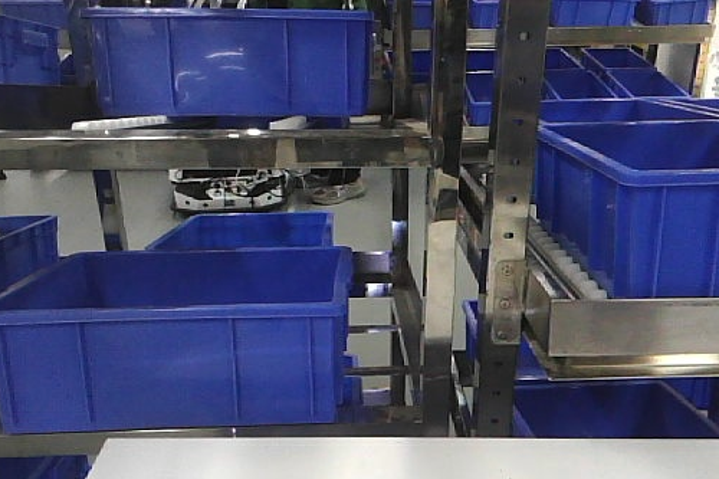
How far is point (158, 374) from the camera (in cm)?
93.3
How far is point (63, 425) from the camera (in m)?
0.956
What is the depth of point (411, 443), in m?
0.850
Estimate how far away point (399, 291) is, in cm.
164.4
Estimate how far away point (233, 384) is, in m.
0.939
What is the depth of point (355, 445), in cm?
84.2
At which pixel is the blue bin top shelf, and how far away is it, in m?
(147, 61), 1.187 m
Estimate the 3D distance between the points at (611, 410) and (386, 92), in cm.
82.3
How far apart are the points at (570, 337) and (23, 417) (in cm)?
72.0
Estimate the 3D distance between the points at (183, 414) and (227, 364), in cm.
10.0
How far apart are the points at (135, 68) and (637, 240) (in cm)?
87.4
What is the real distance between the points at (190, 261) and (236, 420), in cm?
37.6
